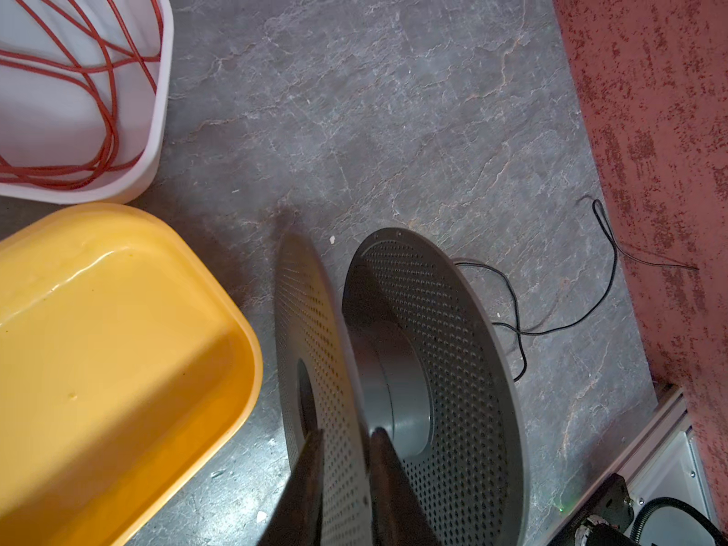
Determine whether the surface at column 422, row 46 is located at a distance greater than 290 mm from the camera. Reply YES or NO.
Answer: YES.
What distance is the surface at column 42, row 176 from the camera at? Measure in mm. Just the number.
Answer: 198
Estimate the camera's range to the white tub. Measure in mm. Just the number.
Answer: 188
